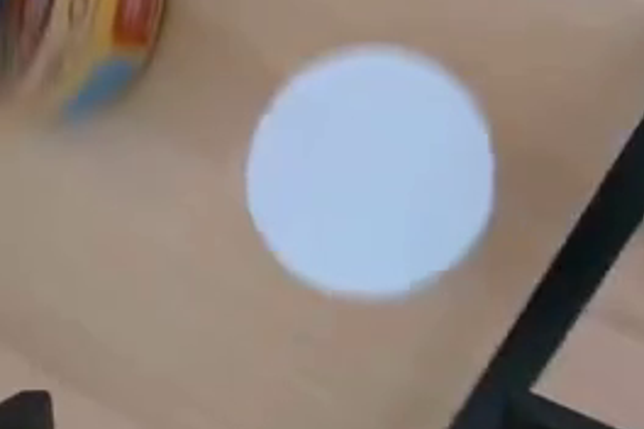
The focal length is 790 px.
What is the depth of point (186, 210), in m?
0.220
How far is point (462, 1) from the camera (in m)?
0.186
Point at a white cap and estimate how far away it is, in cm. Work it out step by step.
Position in the image: (369, 159)
Edges: (370, 47), (370, 298)
Size in pixels = 298 - 47 = 251 px
Real size ~ 4.5 cm
Depth = focal length * real size / size in pixels = 790 * 4.5 / 251 = 14.2 cm
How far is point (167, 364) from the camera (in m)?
0.234
